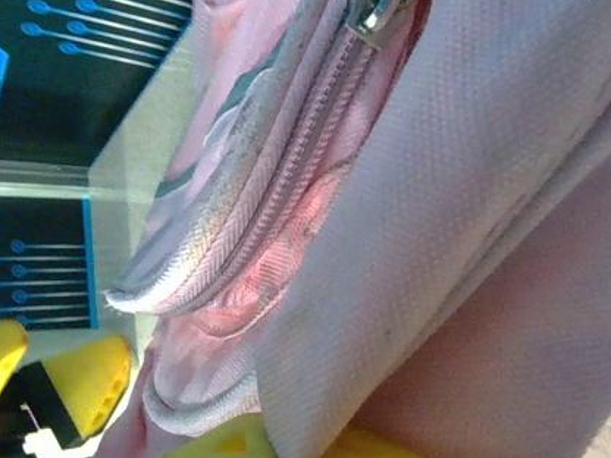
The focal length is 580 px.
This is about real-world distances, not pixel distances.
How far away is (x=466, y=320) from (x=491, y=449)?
0.021 m

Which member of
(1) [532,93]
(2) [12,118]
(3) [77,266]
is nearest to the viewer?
(1) [532,93]

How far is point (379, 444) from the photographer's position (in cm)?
7.9

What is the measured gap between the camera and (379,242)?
7.9 cm

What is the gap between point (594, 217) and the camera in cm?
9.4

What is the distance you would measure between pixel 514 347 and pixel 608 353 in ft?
0.051

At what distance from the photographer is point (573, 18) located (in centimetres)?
7.7

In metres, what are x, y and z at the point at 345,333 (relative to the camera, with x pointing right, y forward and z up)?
(0.005, 0.078, -0.014)

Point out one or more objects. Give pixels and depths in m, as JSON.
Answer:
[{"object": "zip", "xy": [378, 2], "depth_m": 0.144}]

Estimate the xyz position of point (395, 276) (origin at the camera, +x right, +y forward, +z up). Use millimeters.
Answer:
(12, 77, -6)

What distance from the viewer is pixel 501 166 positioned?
7.6cm

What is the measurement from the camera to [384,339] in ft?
0.254

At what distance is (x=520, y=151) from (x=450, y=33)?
1.9cm

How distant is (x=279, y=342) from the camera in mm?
83

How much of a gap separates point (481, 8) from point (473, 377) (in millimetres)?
56

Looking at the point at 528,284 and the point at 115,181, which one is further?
the point at 115,181

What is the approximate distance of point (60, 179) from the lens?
85.2 centimetres

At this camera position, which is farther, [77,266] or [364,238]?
[77,266]
